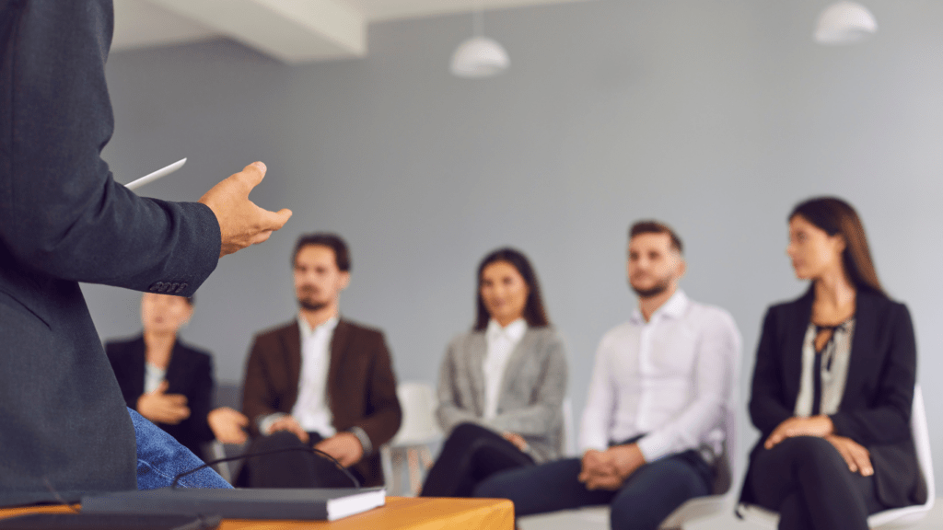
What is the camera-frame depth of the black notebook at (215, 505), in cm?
71.7
